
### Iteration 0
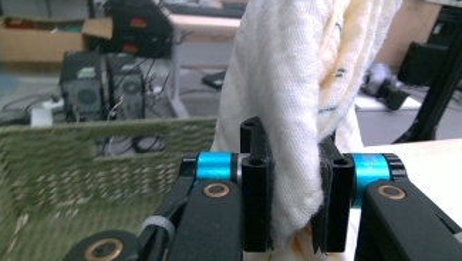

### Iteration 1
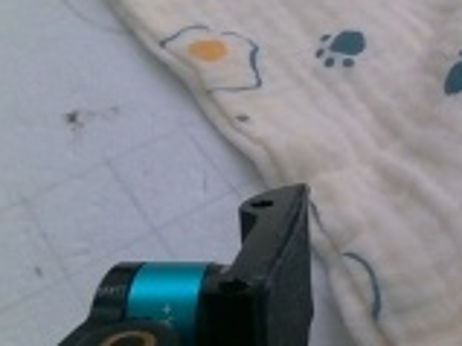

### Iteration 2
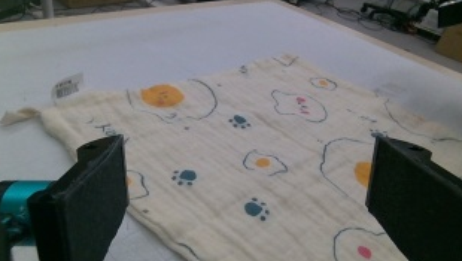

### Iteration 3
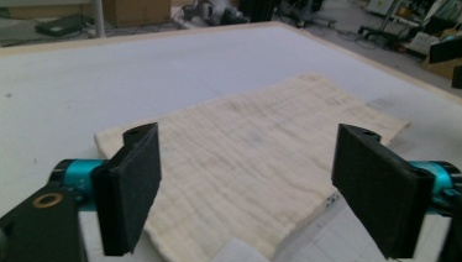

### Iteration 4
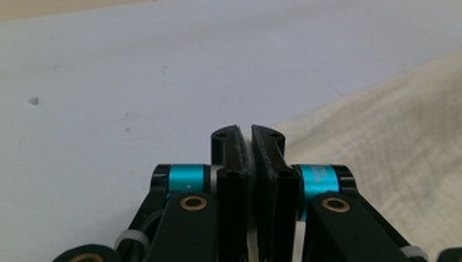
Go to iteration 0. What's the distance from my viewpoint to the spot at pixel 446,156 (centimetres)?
~62 centimetres
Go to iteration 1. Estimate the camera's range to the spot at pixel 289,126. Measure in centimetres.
~16 centimetres
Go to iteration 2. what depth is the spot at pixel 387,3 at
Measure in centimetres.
~352 centimetres
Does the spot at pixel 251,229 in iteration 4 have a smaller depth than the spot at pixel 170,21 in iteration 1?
yes
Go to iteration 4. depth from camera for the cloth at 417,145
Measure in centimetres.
~20 centimetres
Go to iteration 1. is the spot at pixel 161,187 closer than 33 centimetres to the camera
yes
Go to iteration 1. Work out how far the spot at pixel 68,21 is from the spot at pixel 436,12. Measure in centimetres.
~11 centimetres
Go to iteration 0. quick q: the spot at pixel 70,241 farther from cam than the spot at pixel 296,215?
yes
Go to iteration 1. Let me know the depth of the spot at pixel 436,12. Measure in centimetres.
~19 centimetres
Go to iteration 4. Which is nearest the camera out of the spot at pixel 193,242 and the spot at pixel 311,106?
the spot at pixel 193,242
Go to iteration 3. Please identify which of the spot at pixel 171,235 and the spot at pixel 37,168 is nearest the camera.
the spot at pixel 171,235
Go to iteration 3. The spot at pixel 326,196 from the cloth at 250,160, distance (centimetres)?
~7 centimetres
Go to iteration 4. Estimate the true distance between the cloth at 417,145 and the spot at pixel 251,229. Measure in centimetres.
~16 centimetres
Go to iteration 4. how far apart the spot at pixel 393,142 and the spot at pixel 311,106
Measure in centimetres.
~5 centimetres
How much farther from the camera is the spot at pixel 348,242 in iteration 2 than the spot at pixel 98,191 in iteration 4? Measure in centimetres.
4 centimetres
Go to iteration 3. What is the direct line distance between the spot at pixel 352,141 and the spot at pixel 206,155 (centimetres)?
~14 centimetres
